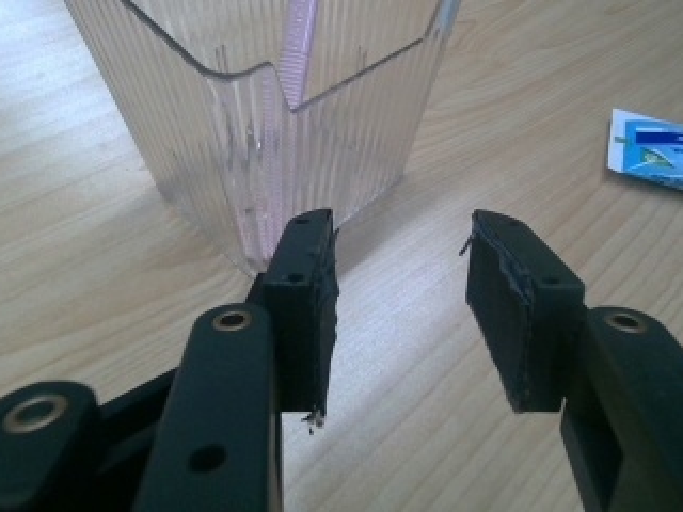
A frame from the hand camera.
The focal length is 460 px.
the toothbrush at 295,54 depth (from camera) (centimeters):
18.9
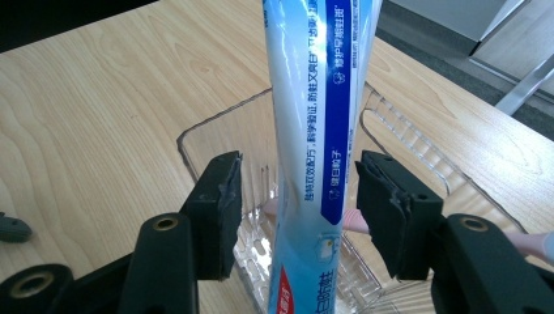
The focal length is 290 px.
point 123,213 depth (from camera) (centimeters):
21.5
